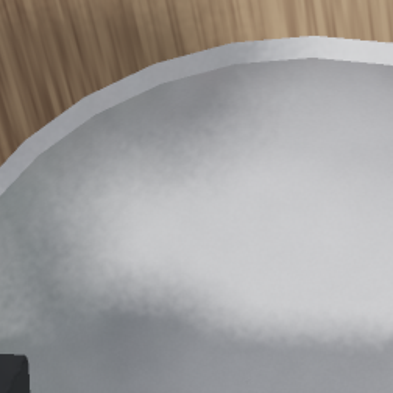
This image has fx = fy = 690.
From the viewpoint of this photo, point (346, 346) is 15.4 cm away.
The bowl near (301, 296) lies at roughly 15.1 cm from the camera.
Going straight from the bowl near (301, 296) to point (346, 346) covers 1.6 cm.
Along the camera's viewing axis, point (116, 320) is 15.3 cm out.
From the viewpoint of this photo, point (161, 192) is 14.0 cm away.
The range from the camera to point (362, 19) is 13.7 cm.
